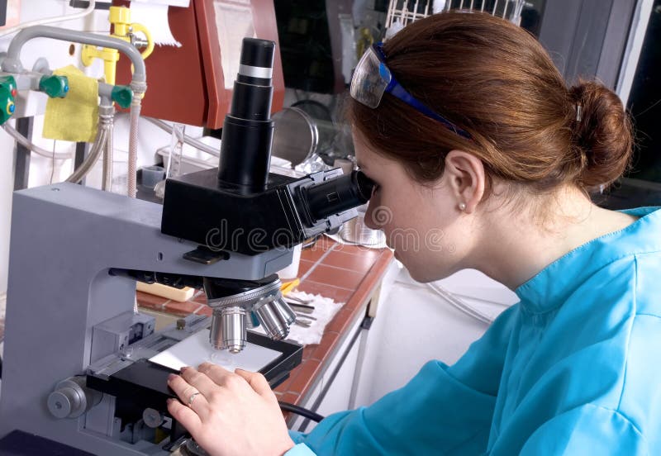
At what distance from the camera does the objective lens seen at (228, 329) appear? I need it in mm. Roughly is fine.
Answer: 1100 mm.
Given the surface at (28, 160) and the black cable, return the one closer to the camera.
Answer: The black cable.
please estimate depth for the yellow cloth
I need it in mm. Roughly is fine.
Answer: 1387 mm.
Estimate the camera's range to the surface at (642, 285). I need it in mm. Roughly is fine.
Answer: 1076 mm.
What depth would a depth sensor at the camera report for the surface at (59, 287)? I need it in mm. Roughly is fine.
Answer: 1155 mm.
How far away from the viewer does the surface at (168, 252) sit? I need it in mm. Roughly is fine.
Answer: 1110 mm.
